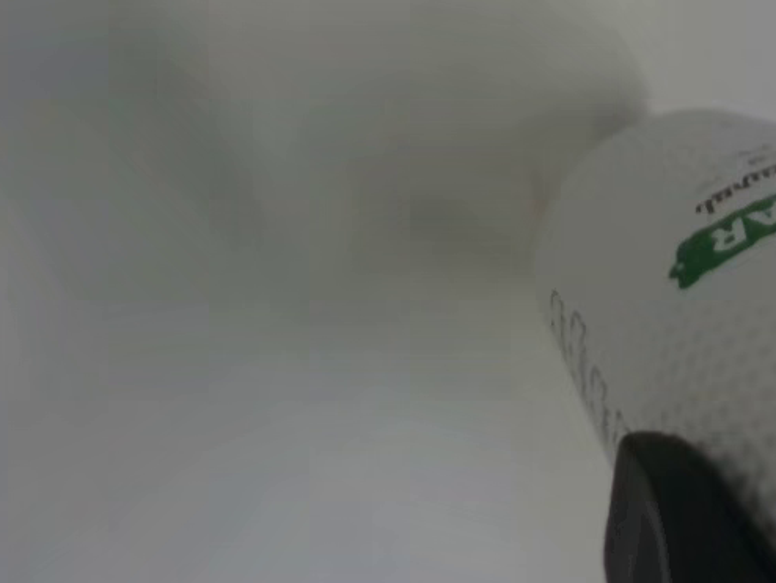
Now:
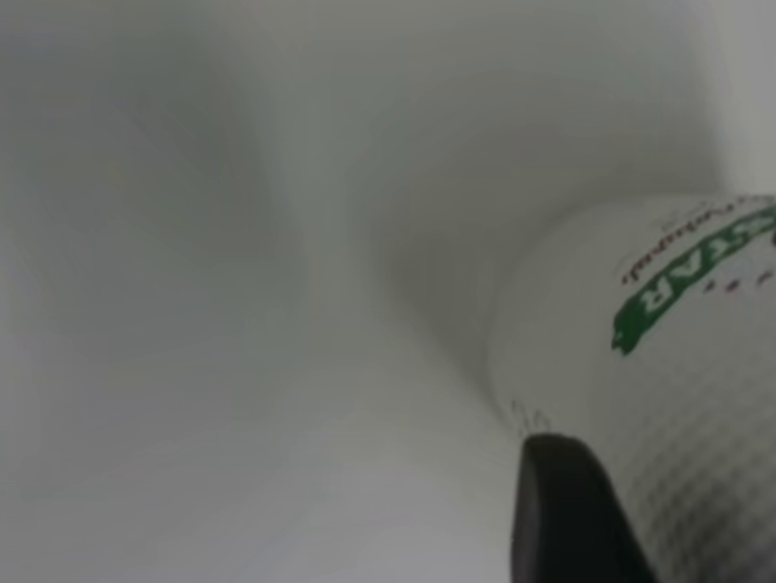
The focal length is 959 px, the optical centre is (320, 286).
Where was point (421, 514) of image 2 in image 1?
[378, 399]
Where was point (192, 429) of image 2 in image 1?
[169, 339]
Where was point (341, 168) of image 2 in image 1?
[277, 100]
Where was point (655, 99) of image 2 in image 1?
[554, 15]
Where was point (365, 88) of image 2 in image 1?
[291, 27]
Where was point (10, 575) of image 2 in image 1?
[24, 475]
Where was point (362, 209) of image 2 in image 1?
[299, 135]
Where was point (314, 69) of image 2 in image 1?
[245, 14]
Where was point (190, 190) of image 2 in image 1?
[146, 130]
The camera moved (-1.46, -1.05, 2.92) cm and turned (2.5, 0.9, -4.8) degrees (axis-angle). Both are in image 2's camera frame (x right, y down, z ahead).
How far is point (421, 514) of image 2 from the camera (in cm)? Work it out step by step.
Match in image 1: (378, 399)
Lens distortion: small
With the camera's turn undone = (378, 399) rotated by (-2.5, -0.9, 4.8) degrees = (352, 445)
Shift in x = 352 - 421 = -69 px
Pixels from centre = 352 - 320 = 32 px
Depth = (focal length × move right - pixels from centre × move ahead) / shift = (959 × (-1.46) - 32 × 2.92) / (-69) = (-1400.14 - 93.44) / (-69) = -1493.58 / (-69) = 21.6 cm
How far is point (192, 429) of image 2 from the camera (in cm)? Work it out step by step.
Match in image 1: (169, 339)
Lens distortion: small
With the camera's turn undone = (169, 339) rotated by (-2.5, -0.9, 4.8) degrees = (147, 368)
Shift in y = 368 - 429 = -61 px
Pixels from centre = 368 - 286 = 82 px
Depth = (focal length × move down - pixels from centre × move ahead) / shift = (959 × (-1.05) - 82 × 2.92) / (-61) = (-1006.95 - 239.44) / (-61) = -1246.39 / (-61) = 20.4 cm
